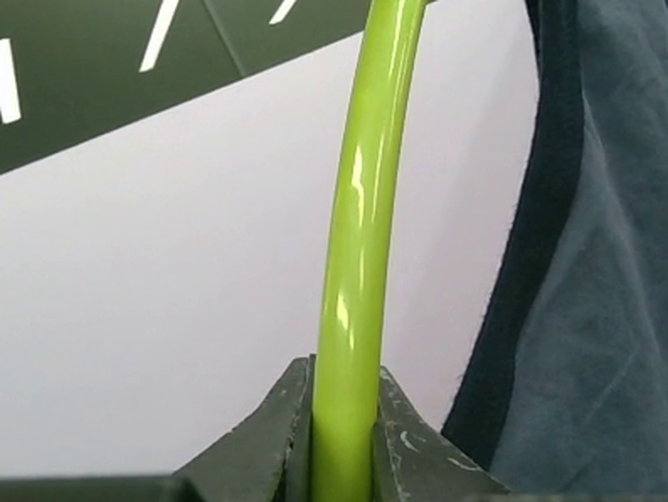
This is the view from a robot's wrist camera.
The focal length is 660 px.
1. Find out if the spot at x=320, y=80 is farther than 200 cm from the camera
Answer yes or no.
No
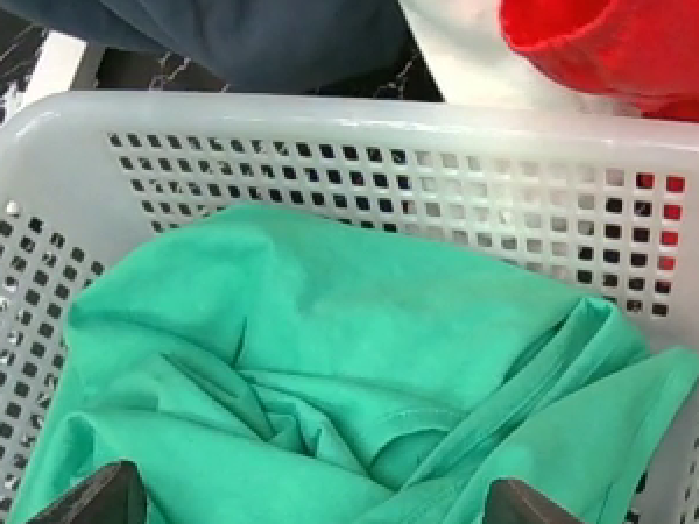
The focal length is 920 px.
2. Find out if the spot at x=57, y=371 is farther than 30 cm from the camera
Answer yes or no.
Yes
